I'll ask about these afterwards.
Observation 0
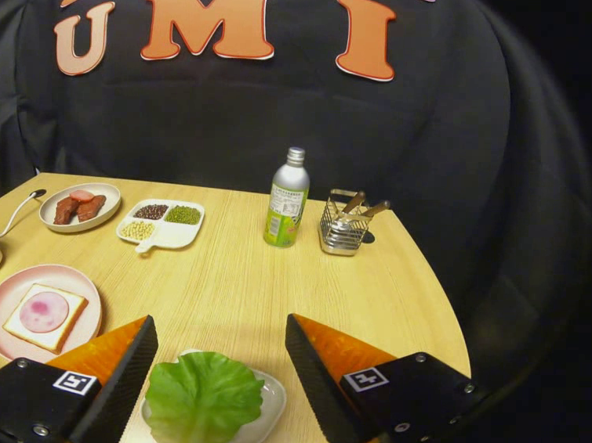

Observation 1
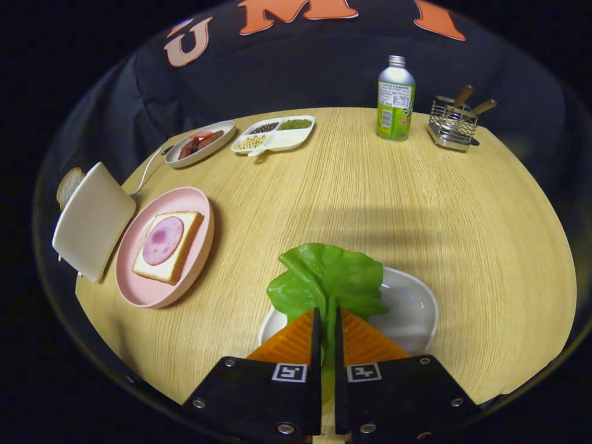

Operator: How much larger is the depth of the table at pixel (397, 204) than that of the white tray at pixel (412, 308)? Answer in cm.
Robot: 8.1 centimeters
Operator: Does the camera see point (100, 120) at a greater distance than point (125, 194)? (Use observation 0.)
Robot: yes
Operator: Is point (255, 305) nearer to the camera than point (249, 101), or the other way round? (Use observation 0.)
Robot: point (255, 305)
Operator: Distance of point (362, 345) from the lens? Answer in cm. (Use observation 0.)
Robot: 10.8 centimeters
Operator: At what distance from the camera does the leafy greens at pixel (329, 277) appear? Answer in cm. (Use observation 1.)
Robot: 14.7 centimeters
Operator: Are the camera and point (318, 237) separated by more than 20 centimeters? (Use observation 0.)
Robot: yes
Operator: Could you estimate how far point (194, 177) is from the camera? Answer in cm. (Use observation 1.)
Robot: 37.2 centimeters
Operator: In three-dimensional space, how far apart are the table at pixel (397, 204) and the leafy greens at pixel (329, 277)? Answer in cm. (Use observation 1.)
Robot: 14.1 centimeters
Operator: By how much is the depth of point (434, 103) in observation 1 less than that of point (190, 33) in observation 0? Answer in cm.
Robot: 19.6 centimeters
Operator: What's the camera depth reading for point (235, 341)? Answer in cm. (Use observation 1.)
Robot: 16.2 centimeters
